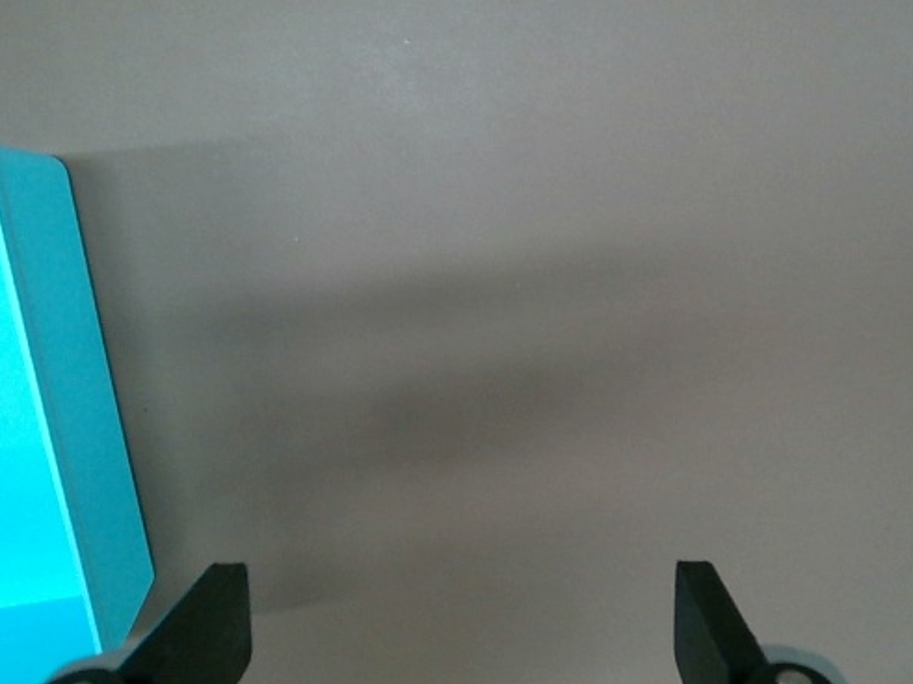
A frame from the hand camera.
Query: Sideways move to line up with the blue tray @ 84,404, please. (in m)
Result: 0.244 meters to the left.
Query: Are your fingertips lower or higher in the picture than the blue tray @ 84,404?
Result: Lower.
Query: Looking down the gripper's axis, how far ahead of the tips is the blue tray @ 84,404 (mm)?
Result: 261 millimeters.
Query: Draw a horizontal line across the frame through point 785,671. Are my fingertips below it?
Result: No.
